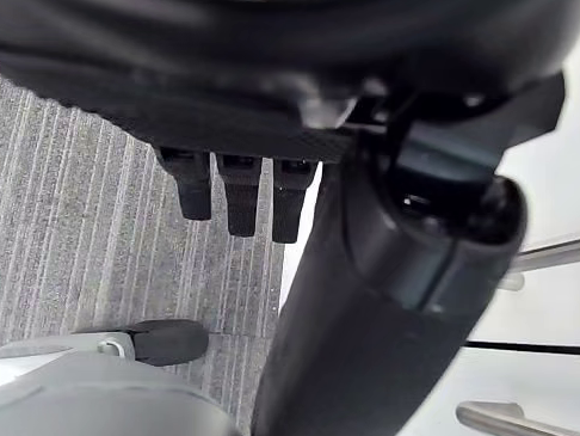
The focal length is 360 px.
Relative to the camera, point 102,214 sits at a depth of 61.0 cm.
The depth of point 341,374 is 6.2 cm.
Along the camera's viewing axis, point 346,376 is 6.2 cm out.
